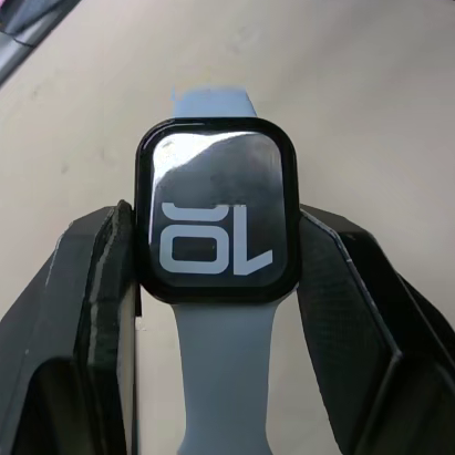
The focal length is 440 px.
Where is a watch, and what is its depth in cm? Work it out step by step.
Pixel: (217, 208)
Opposite edges: (140, 273), (299, 270)
Size in pixels = sqrt((299 - 140)^2 + (273 - 270)^2) = 159 px
True size ≈ 3.1 cm
Distance = focal length * true size / size in pixels = 440 * 3.1 / 159 = 8.6 cm
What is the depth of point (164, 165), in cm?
9.5
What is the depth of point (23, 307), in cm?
6.6
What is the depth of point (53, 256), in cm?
7.5
